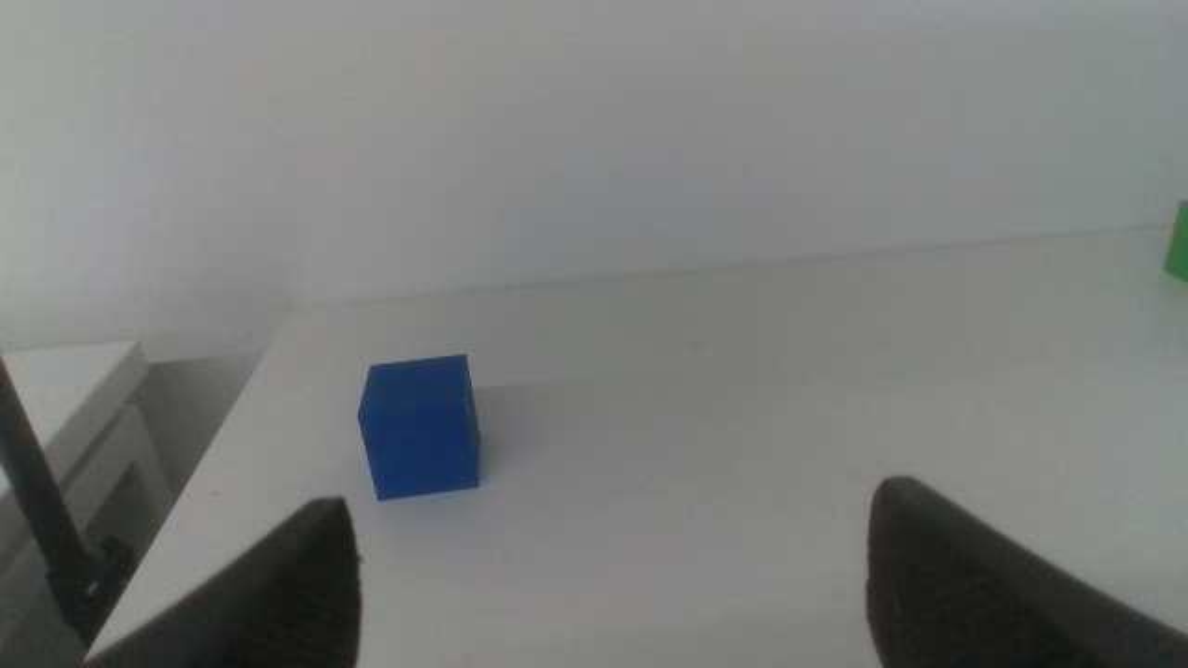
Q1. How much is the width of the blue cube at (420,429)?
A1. Just about 5.4 centimeters.

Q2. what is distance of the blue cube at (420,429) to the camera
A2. I'd estimate 40.3 centimeters.

